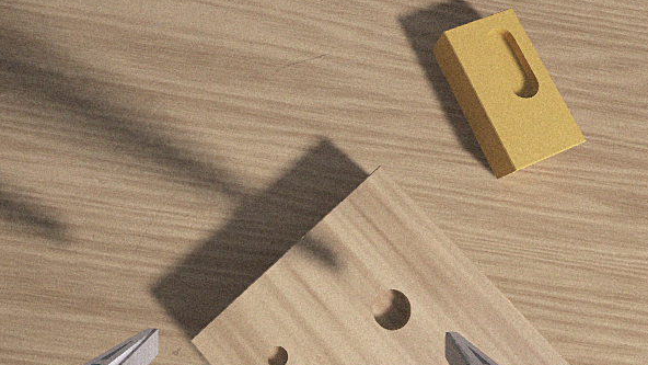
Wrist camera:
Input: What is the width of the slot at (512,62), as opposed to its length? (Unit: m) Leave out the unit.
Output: 0.016
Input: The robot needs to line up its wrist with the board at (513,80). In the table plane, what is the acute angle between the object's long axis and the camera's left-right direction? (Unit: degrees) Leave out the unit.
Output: 67
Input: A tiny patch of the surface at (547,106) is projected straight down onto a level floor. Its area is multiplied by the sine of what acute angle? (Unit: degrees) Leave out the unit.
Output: 90
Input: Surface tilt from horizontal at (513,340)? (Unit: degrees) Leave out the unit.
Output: 0
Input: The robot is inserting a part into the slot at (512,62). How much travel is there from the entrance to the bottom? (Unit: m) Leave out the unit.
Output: 0.005
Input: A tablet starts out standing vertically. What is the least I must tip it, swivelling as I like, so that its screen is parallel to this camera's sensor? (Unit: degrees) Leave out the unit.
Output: 78
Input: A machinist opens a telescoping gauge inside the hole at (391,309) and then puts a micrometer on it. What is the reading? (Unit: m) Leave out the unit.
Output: 0.017
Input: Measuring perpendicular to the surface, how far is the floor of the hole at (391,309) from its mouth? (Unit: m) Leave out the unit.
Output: 0.006
